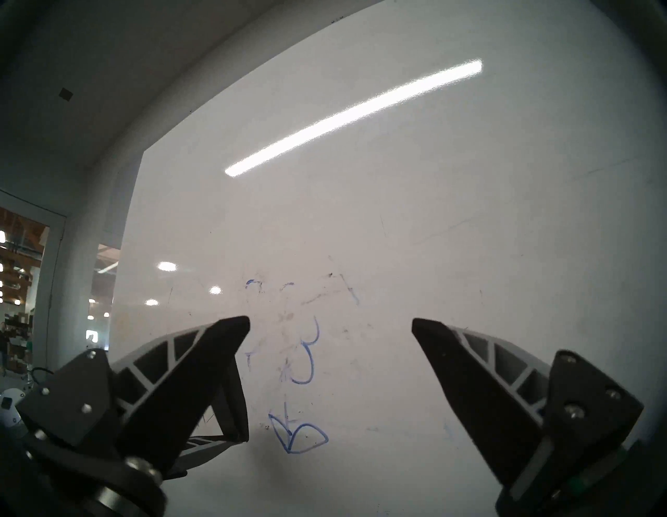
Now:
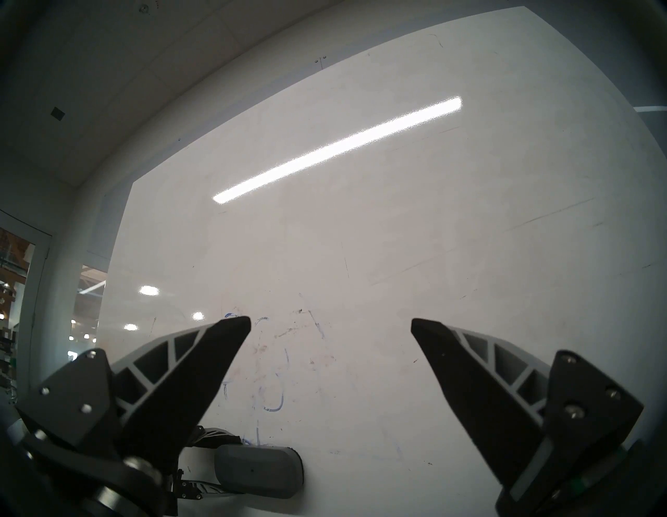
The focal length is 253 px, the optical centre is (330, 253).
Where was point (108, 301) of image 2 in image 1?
[123, 280]
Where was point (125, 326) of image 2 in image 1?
[145, 302]
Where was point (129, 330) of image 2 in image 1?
[148, 305]
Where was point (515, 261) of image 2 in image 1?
[569, 216]
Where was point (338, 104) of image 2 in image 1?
[362, 57]
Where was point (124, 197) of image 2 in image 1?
[134, 177]
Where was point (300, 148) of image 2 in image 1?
[322, 104]
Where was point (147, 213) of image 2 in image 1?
[159, 186]
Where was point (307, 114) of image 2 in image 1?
[328, 69]
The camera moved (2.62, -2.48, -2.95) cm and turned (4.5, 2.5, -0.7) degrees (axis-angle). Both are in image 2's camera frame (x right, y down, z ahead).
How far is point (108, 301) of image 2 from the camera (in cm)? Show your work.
Same point in image 1: (123, 280)
Lens distortion: too large to triangulate
Estimated depth ≈ 57.5 cm
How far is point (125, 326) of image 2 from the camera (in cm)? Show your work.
Same point in image 1: (145, 302)
Lens distortion: too large to triangulate
Estimated depth ≈ 50.6 cm
